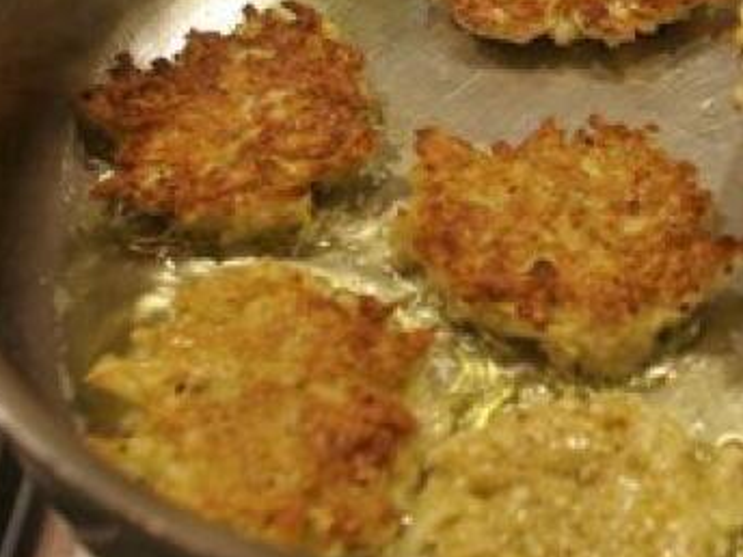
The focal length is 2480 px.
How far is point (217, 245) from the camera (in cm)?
61.5
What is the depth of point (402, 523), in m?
0.548
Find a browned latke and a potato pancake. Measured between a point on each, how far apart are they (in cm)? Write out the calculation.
Browned latke: at (569, 238), depth ≈ 60.0 cm
Potato pancake: at (586, 506), depth ≈ 53.6 cm
Offset in the image plane ≈ 5.5 cm
Depth offset = 60.0 - 53.6 = 6.4 cm
Total distance = √(offset in the image plane² + depth offset²) = √(5.5² + 6.4²) = 8.4 cm
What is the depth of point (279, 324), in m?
0.572
